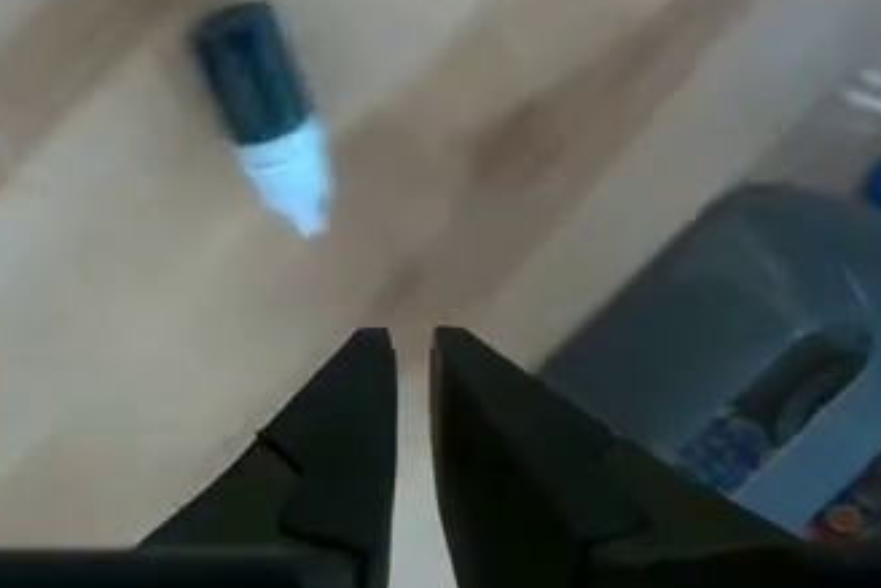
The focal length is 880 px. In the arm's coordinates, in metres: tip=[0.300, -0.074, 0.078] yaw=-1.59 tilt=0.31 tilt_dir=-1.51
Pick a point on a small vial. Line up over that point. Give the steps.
Small vial: pixel (264, 111)
Going straight down, the gripper lands at: (285, 198)
Gap right in the picture ≈ -0.004 m
Gap up in the picture ≈ 0.019 m
Picture right, in the arm's axes = (cos(yaw), sin(yaw)) = (cos(-1.59), sin(-1.59)) = (-0.019, -1.000)
Picture up, in the arm's axes = (-sin(yaw), cos(yaw)) = (1.000, -0.019)
Move = gap right × picture right + gap up × picture up = -0.004 × (-0.019, -1.000) + 0.019 × (1.000, -0.019) = (0.019, 0.004) m
New position = tip + move = (0.300, -0.074) + (0.019, 0.004) = (0.319, -0.070) m
Length of the move = √(0.019² + 0.004²) = 0.019 m
Lined up to begin with (within 0.02 m)? 0.019 < 0.02, so yes
